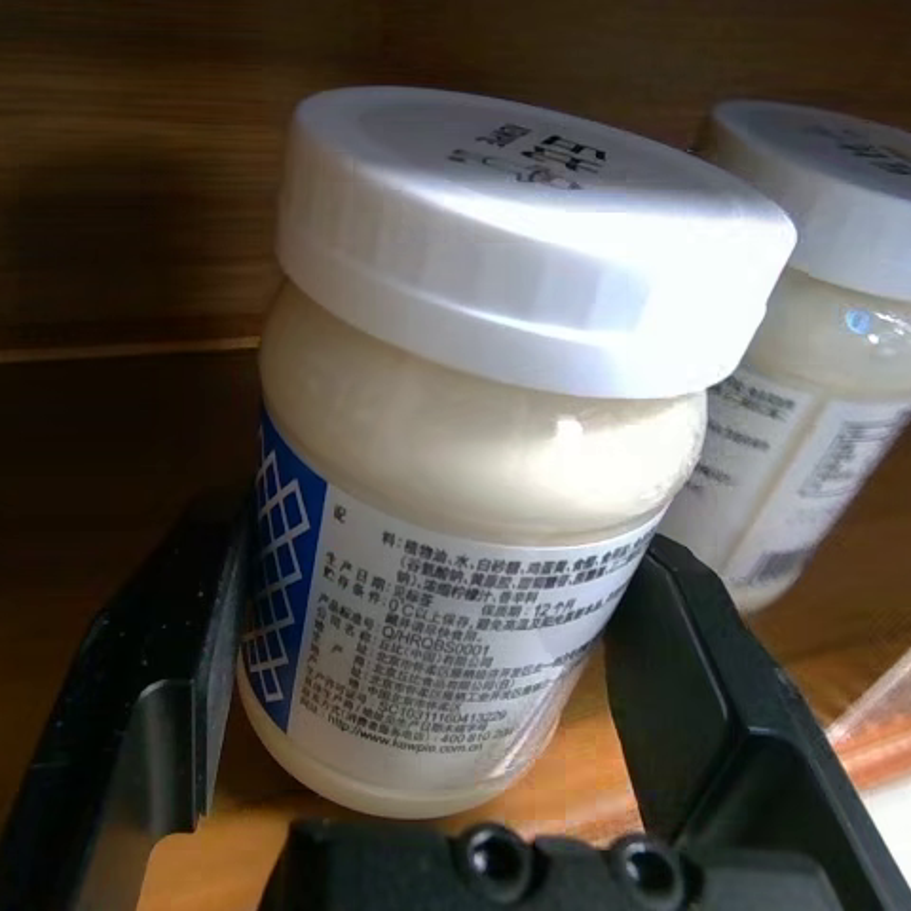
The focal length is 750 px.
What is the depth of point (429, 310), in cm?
6.5
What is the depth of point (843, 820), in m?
0.064
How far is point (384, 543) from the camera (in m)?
0.078
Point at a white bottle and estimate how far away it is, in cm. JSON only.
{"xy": [520, 295], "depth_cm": 6.3}
